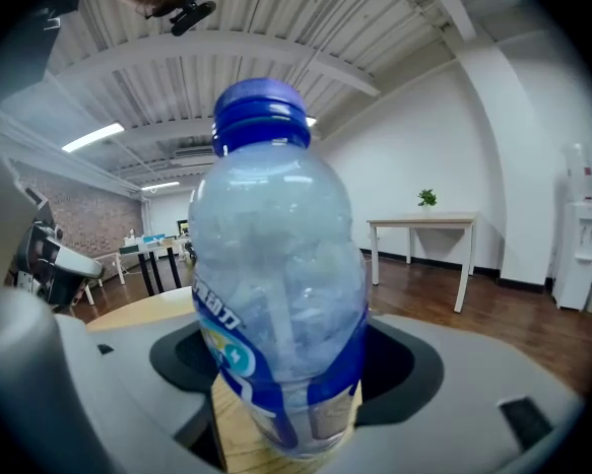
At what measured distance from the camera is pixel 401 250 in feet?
6.978

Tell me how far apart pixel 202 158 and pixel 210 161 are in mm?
324

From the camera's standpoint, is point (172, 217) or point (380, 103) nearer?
point (380, 103)

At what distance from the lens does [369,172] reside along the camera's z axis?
236.1 cm

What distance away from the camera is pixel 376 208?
7.906 ft

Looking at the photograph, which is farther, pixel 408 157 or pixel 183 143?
pixel 183 143

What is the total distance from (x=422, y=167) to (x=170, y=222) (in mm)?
6212

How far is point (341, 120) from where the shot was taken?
244.7 centimetres

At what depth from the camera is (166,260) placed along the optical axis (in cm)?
379.7

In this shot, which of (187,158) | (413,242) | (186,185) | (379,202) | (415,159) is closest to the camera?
(415,159)

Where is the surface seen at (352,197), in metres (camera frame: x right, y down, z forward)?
(1.088, -0.755, 2.814)

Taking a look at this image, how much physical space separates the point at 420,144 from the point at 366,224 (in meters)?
1.553

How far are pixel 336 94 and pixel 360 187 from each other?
169.4 cm

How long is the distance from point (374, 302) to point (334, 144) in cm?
298.0

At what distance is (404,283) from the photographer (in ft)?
4.896

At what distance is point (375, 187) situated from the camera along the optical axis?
2.328 metres

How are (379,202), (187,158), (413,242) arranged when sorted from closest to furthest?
(413,242) < (379,202) < (187,158)

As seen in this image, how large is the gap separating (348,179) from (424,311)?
248.6cm

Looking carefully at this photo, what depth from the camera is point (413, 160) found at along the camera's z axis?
65.62 inches

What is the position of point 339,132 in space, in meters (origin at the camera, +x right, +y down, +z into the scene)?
(0.878, -2.074, 2.672)

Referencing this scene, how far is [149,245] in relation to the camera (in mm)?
1303

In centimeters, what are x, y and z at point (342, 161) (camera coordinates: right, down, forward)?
(92.6, -147.8, 280.9)

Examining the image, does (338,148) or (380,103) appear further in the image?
(338,148)
